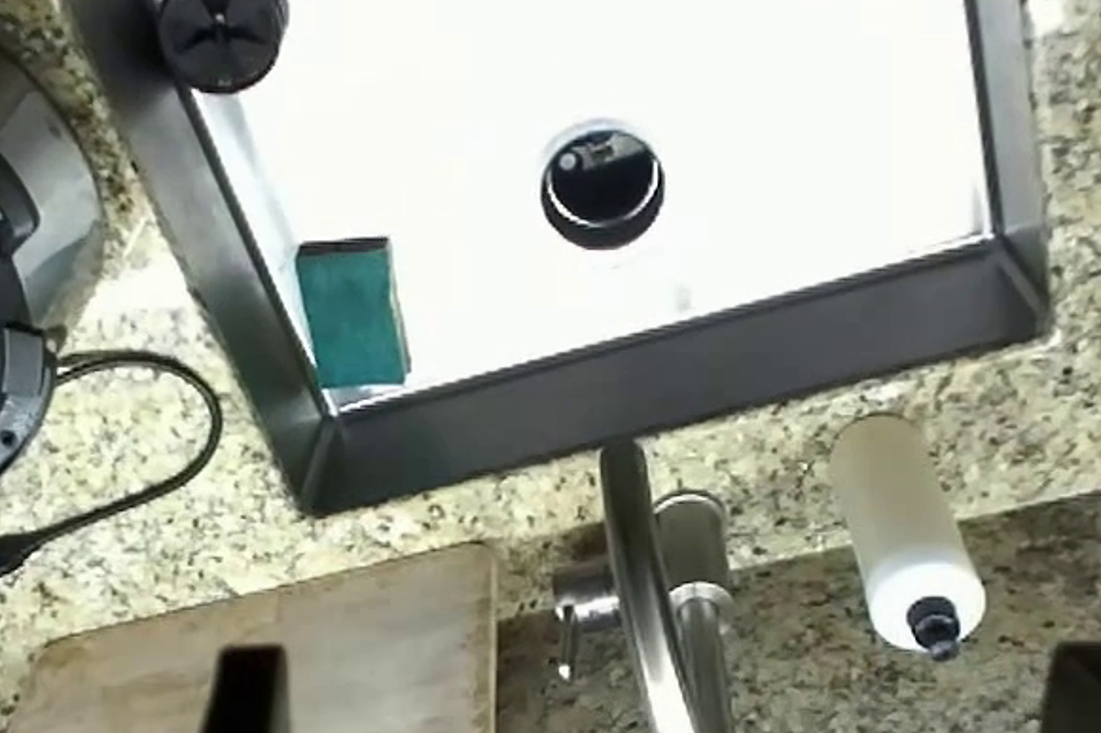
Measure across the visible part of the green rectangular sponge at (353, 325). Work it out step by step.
Physical size ≈ 11.6 cm
Opposite edges: (339, 242), (364, 385)
Size in the image = sqrt((364 - 339)^2 + (385 - 242)^2) = 145 px
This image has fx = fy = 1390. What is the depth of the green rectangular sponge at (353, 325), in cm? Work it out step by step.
Depth = focal length * physical size / size in the image = 1390 * 11.6 / 145 = 111.2 cm
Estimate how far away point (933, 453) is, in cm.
93.2
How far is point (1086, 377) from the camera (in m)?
0.890
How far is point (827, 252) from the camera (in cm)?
102.2
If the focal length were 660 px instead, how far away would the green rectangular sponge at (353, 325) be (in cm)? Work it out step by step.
Depth = focal length * physical size / size in the image = 660 * 11.6 / 145 = 52.8 cm
